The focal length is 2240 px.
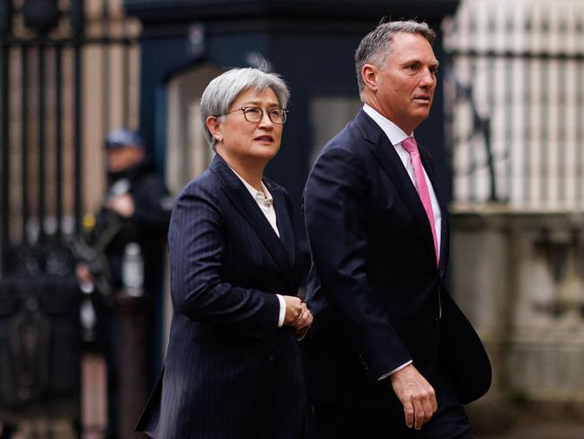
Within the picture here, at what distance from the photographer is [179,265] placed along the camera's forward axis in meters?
5.89

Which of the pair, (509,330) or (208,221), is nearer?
(208,221)

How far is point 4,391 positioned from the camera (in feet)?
40.7

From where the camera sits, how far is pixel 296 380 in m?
6.21

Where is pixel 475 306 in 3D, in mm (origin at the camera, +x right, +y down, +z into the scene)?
(1149, 542, 14025)

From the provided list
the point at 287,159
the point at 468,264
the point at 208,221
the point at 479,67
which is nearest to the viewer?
the point at 208,221

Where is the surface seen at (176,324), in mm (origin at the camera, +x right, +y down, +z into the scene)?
(-313, 283, 6074)

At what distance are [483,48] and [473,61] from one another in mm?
1149

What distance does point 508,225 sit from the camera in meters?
14.2

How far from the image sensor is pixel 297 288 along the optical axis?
252 inches

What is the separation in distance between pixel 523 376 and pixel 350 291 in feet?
27.1

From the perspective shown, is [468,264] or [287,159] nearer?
[287,159]

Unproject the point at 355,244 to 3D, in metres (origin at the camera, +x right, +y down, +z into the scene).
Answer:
(0.17, 0.07, 6.10)

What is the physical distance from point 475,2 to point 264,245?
42.7 feet

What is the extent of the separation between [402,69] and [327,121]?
216 inches

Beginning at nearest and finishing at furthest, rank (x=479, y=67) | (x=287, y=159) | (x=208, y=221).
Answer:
1. (x=208, y=221)
2. (x=287, y=159)
3. (x=479, y=67)

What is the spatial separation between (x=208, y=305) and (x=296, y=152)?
5778 mm

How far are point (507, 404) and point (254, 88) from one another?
8.04 m

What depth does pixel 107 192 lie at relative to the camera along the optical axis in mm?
12799

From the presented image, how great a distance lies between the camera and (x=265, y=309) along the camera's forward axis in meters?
5.93

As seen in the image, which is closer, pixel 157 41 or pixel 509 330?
pixel 157 41

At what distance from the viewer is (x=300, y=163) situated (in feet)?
37.9

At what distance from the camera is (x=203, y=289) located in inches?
228
